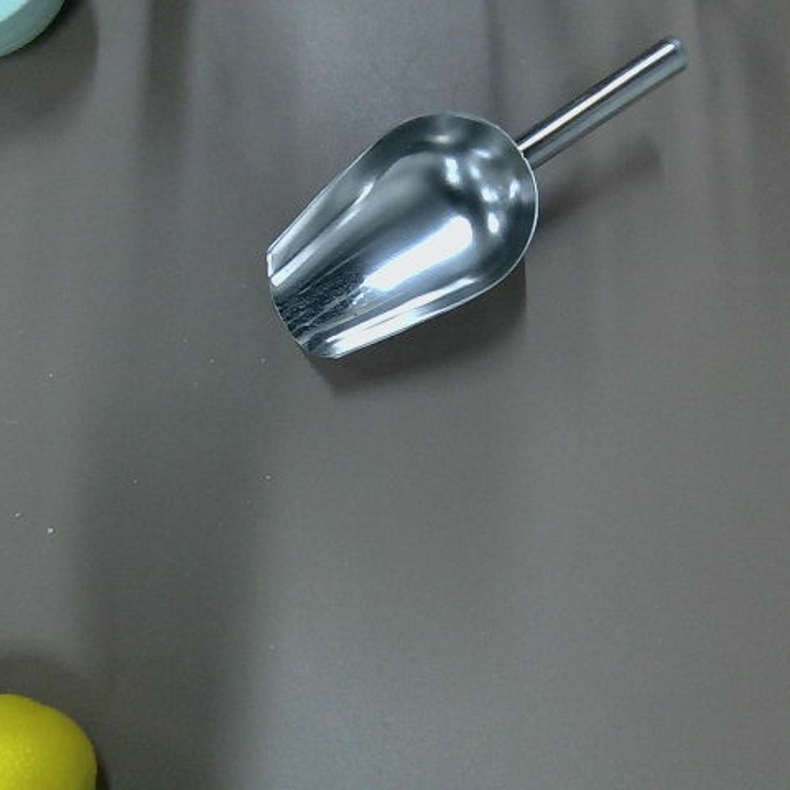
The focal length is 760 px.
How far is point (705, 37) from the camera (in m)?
0.431
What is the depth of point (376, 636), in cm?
39.1
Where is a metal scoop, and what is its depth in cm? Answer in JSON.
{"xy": [423, 223], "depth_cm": 39.0}
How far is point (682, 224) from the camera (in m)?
0.416
